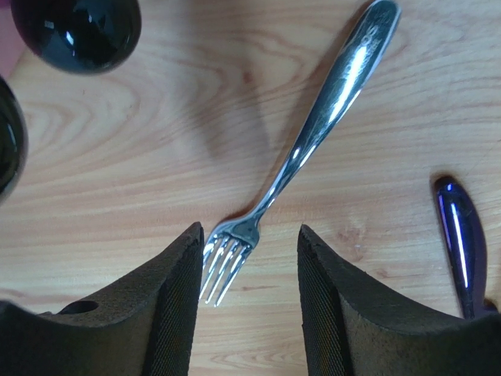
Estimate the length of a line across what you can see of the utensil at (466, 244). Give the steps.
True size: about 1.8 cm
Edge pixels: (446, 249), (485, 241)
Size in pixels = sqrt((485 - 446)^2 + (249 - 241)^2) = 40 px
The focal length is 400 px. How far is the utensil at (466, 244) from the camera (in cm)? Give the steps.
Distance = focal length * true size / size in pixels = 400 * 1.8 / 40 = 18.0 cm
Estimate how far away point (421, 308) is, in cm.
7.6
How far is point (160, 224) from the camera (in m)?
0.199
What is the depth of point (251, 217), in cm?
18.7
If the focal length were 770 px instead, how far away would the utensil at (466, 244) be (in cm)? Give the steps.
Distance = focal length * true size / size in pixels = 770 * 1.8 / 40 = 34.6 cm
